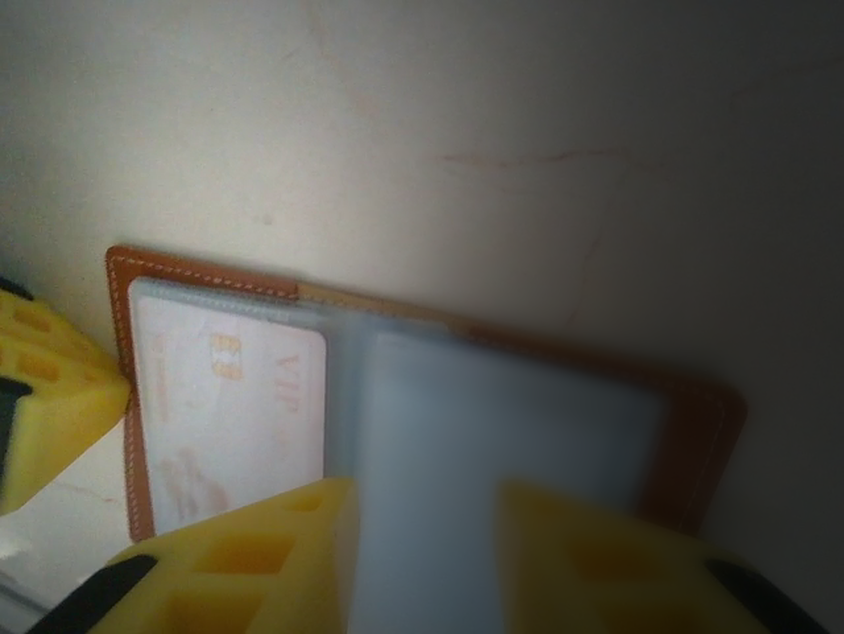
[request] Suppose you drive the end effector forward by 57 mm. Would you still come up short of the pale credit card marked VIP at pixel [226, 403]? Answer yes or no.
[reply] No.
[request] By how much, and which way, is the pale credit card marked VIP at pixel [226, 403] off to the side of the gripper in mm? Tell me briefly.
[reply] Something like 52 mm to the left.
